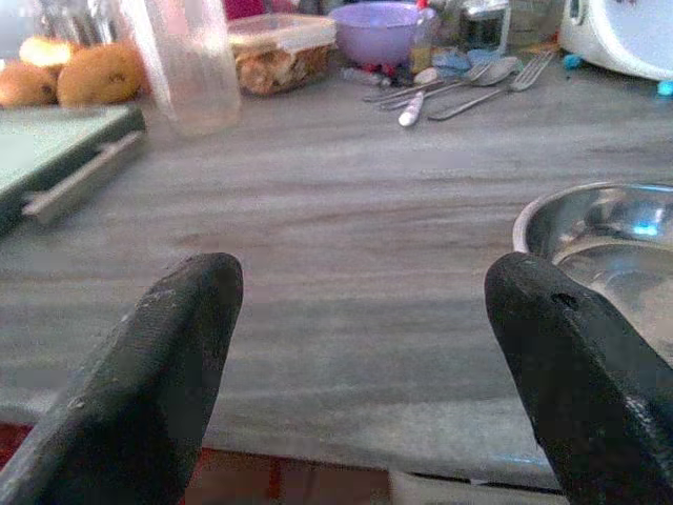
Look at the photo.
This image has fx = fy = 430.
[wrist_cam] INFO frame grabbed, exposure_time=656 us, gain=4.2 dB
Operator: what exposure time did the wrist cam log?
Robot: 656 us
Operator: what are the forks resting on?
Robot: They're lying on the grey countertop.
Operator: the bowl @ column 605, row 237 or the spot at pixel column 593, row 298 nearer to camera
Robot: spot at pixel column 593, row 298
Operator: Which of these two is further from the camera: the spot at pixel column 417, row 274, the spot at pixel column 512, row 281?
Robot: spot at pixel column 417, row 274
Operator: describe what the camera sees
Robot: Two dark gripper fingers reach over a grey streaked countertop with a shiny metal bowl on the right and assorted kitchen items, including cutlery and a purple bowl, toward the back.
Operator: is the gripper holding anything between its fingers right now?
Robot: No, nothing's between them.
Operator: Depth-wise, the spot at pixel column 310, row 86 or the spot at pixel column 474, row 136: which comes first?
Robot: spot at pixel column 474, row 136
